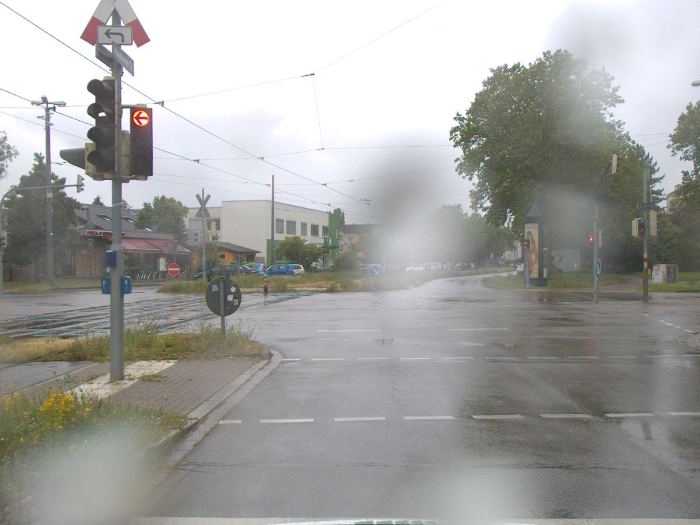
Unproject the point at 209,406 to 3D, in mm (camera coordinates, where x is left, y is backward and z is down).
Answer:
(1436, -7297, 1409)

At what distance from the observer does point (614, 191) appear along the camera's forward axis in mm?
50112

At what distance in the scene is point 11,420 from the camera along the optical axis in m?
4.53

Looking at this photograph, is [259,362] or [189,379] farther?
[259,362]

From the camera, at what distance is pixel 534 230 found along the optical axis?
4595cm

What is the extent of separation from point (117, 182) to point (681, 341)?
10770 millimetres

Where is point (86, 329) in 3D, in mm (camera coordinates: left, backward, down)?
(3994, -10859, 964)

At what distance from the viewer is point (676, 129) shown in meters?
42.0

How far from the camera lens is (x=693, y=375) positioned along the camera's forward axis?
936 centimetres

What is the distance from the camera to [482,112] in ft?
181

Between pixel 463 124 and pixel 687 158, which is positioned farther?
pixel 463 124

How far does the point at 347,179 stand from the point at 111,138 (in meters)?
27.5

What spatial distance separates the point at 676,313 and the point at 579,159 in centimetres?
3747

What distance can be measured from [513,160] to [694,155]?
12.3 metres

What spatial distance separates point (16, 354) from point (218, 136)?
5009 millimetres

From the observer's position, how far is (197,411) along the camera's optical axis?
711cm

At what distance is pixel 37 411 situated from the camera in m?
5.75

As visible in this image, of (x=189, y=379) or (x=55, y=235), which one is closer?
(x=189, y=379)

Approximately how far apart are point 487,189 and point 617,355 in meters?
44.3

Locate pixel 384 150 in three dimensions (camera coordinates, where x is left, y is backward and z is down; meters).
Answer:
(-1.76, -35.68, -5.42)

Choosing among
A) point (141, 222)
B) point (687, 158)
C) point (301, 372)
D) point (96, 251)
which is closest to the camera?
point (301, 372)

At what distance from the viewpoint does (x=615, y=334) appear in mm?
14787

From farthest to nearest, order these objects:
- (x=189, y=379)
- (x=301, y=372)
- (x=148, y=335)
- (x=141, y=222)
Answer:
(x=141, y=222) → (x=148, y=335) → (x=301, y=372) → (x=189, y=379)
